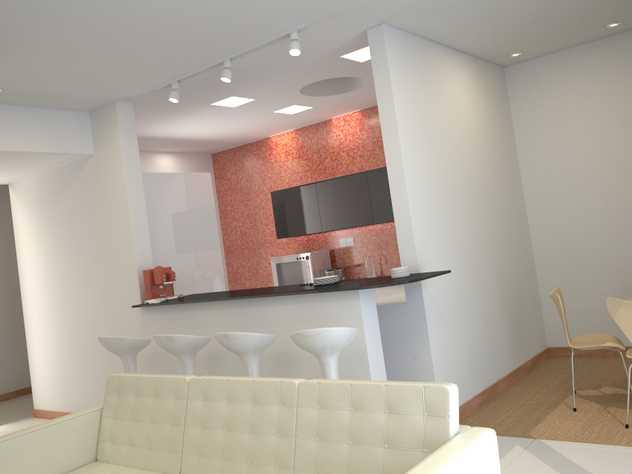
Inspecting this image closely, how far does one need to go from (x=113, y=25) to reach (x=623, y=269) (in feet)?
17.0

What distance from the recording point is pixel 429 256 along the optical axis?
4.92 m

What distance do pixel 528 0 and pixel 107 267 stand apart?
15.1 feet

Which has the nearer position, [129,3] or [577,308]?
[129,3]

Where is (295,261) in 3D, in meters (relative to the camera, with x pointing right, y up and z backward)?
(-0.27, -0.32, -8.23)

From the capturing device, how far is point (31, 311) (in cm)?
733

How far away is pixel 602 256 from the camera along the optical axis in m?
6.26

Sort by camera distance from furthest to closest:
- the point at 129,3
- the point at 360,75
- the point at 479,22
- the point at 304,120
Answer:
the point at 304,120 > the point at 360,75 > the point at 479,22 > the point at 129,3

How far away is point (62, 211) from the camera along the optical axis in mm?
6755

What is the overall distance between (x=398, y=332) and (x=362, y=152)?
141 inches

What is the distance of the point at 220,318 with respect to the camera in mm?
5297

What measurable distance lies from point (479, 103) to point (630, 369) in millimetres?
2934

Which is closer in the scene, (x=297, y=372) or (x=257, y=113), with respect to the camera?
(x=297, y=372)

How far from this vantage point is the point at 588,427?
4391mm

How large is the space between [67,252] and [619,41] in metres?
6.09

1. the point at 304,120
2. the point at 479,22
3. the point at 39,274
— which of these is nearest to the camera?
the point at 479,22

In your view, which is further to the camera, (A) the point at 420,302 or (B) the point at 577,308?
(B) the point at 577,308

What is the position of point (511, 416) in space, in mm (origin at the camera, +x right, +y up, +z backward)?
(1527, -1404, -4874)

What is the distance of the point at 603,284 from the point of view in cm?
628

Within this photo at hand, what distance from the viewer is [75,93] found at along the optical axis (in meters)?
5.61

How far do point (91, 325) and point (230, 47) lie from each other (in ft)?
11.0

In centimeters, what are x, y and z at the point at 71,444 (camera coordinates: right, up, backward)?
(-142, -120, -368)

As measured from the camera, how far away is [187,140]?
8.48 meters
